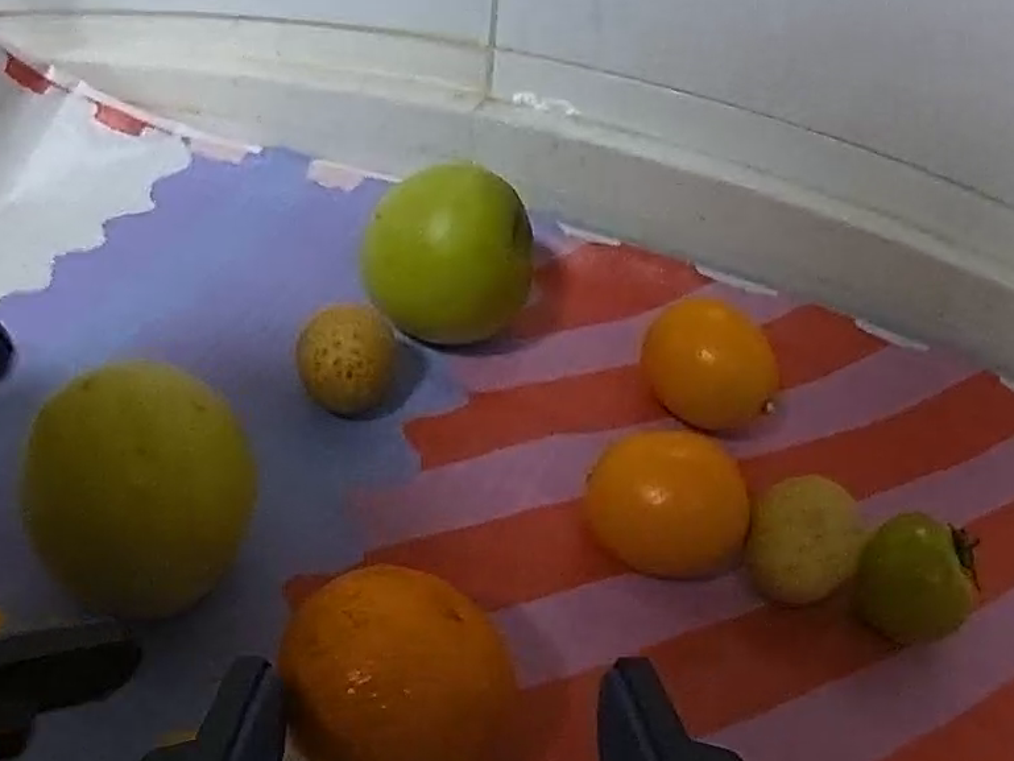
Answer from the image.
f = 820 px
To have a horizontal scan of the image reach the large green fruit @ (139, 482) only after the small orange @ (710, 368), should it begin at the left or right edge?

right

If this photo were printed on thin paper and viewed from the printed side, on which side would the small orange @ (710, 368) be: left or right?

right

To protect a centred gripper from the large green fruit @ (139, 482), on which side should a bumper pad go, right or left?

left

